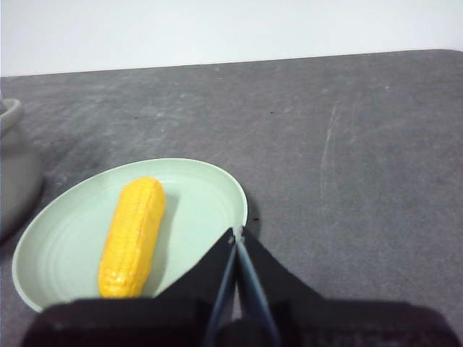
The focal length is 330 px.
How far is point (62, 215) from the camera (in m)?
0.323
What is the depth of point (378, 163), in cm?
36.6
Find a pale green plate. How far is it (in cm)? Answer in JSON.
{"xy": [58, 251], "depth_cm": 29.6}
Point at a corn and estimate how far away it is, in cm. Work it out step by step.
Position in the image: (126, 262)
Edges: (109, 233), (155, 243)
Size in pixels = sqrt((155 - 109)**2 + (243 - 233)**2) = 47 px
True size ~ 3.7 cm
Distance from the camera = focal length * true size / size in pixels = 330 * 3.7 / 47 = 26.0 cm
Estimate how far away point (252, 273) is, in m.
0.092
